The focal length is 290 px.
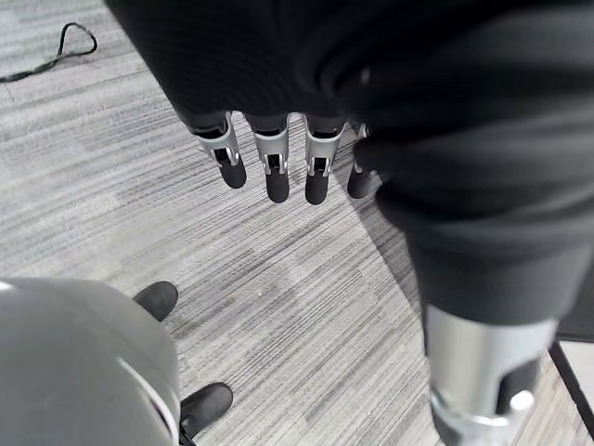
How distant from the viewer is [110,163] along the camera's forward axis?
1.861ft

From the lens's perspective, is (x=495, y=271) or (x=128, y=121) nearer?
(x=495, y=271)

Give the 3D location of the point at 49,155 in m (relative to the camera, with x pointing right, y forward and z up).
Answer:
(-0.460, 0.529, 0.154)

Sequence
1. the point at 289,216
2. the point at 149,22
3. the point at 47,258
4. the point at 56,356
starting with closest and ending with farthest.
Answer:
the point at 149,22
the point at 56,356
the point at 47,258
the point at 289,216

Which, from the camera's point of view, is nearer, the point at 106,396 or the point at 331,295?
the point at 106,396

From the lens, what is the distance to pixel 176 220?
600 mm

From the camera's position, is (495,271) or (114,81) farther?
(114,81)

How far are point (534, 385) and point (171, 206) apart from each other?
628mm

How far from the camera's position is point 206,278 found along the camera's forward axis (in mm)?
605

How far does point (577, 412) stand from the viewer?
1100 mm

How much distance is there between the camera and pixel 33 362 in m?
0.15

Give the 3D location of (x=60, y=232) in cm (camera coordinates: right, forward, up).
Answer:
(-43.0, 51.9, 1.4)

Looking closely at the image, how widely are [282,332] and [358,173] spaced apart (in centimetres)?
56.2

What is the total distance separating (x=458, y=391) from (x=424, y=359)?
834mm

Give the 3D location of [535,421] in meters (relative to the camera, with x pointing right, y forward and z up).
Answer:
(0.780, 0.974, -0.605)

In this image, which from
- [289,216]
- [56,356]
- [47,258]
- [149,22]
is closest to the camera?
[149,22]

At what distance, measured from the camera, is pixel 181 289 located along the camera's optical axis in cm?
58.3

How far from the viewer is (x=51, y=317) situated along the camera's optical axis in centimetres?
17.3

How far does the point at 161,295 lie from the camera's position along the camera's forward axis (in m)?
0.53

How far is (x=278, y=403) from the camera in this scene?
62.4 cm

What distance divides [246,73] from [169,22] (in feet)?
0.06

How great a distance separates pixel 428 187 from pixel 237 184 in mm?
127

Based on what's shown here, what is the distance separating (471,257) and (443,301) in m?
0.02
